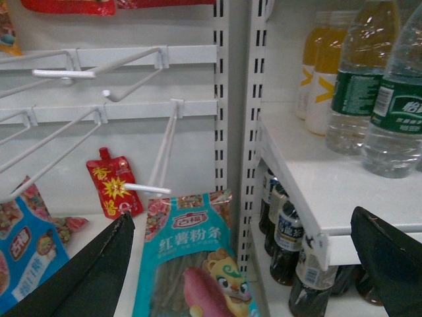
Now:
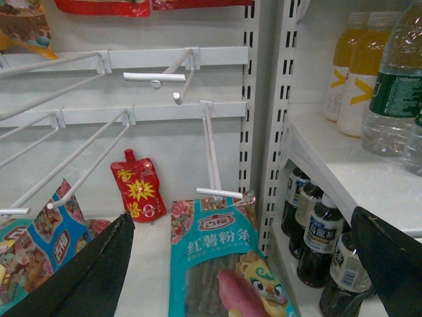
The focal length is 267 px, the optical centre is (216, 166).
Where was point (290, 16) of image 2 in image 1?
[259, 15]
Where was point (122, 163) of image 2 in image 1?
[97, 161]
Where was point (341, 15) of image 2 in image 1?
[310, 14]
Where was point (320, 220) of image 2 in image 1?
[287, 218]
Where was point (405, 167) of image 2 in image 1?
[363, 165]
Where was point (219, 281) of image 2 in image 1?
[184, 278]
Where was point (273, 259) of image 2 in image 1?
[251, 258]
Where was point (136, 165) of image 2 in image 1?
[112, 163]
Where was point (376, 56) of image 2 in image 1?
[337, 55]
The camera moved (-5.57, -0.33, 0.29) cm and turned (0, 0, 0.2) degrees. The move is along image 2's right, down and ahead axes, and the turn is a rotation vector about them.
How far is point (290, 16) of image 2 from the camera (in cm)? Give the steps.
In image 1: (259, 15)
Lens distortion: small
Corrected for the turn = (259, 15) rotated by (0, 0, -0.2) degrees = (258, 15)
Parallax in x = 258 - 290 = -32 px
Pixels from centre = 258 - 216 = 42 px
Depth = (focal length * move right - pixels from centre * move ahead) / parallax = (267 * (-5.57) - 42 * 0.29) / (-32) = (-1487.19 - 12.18) / (-32) = -1499.37 / (-32) = 46.9 cm
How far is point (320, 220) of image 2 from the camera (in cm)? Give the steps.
In image 1: (287, 218)
Lens distortion: small
Corrected for the turn = (287, 218) rotated by (0, 0, -0.2) degrees = (287, 218)
Parallax in x = 287 - 320 = -33 px
Pixels from centre = 287 - 216 = 71 px
Depth = (focal length * move right - pixels from centre * move ahead) / parallax = (267 * (-5.57) - 71 * 0.29) / (-33) = (-1487.19 - 20.59) / (-33) = -1507.78 / (-33) = 45.7 cm
